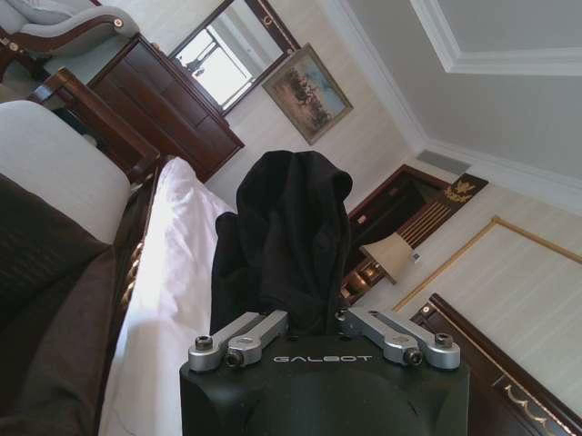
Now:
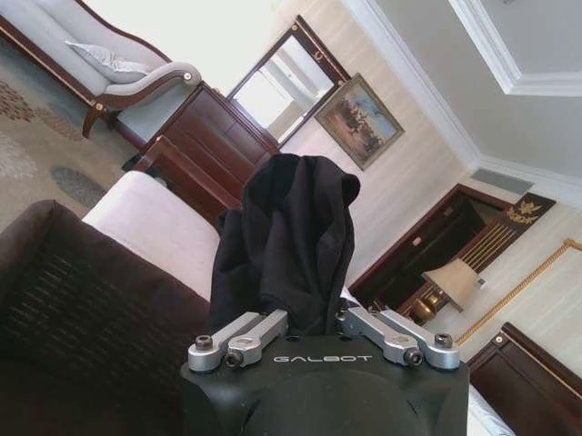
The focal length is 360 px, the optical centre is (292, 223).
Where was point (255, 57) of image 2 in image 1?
[201, 14]
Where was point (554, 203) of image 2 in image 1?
[486, 183]
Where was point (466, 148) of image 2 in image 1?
[413, 129]
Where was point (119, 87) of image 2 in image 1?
[39, 27]
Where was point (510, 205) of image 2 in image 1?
[448, 185]
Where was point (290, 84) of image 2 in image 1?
[239, 48]
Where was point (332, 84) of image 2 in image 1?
[281, 53]
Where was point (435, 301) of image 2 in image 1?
[370, 273]
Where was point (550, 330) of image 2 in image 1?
[472, 300]
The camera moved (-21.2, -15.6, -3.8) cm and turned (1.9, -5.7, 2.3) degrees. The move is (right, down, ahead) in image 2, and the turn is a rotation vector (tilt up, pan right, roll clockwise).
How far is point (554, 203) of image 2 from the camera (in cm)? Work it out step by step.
Match in image 1: (486, 183)
Lens distortion: small
Without the rotation = (486, 183) rotated by (-1.9, 5.7, -2.3) degrees = (532, 184)
Disparity in x = 532 - 554 = -22 px
Pixels from centre = 532 - 292 = 240 px
Depth = (focal length * move right - pixels from centre * move ahead) / disparity = (360 * (-21.2) - 240 * (-3.8)) / (-22) = (-7632 - (-912)) / (-22) = -6720 / (-22) = 305.5 cm
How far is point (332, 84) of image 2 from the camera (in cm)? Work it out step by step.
Match in image 1: (281, 53)
Lens distortion: small
Without the rotation = (281, 53) rotated by (-1.9, 5.7, -2.3) degrees = (310, 67)
Disparity in x = 310 - 332 = -22 px
Pixels from centre = 310 - 292 = 18 px
Depth = (focal length * move right - pixels from centre * move ahead) / disparity = (360 * (-21.2) - 18 * (-3.8)) / (-22) = (-7632 - (-68.4)) / (-22) = -7563.6 / (-22) = 343.8 cm
